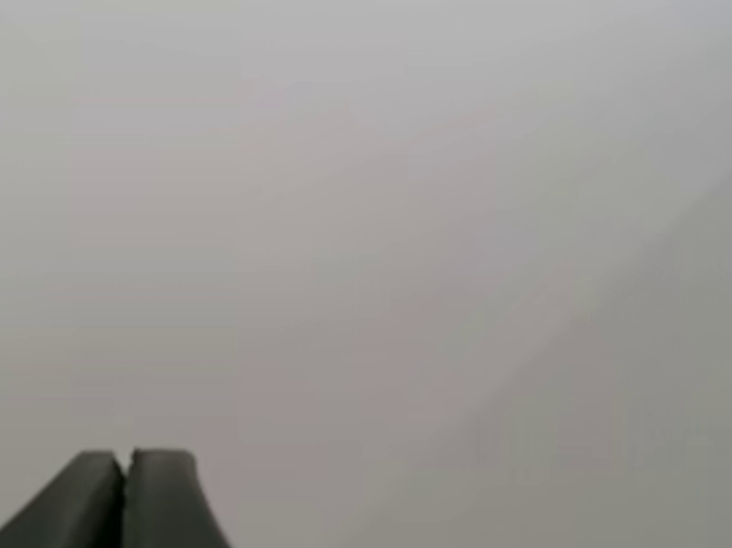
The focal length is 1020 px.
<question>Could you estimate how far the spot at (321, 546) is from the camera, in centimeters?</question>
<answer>55.2 cm</answer>
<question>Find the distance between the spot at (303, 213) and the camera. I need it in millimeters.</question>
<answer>510 mm</answer>
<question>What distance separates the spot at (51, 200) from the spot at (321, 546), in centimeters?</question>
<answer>23.3 cm</answer>
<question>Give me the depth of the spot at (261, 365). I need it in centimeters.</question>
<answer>52.4 cm</answer>
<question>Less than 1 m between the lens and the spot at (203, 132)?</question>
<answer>yep</answer>
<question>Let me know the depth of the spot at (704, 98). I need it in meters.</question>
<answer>0.539 m</answer>
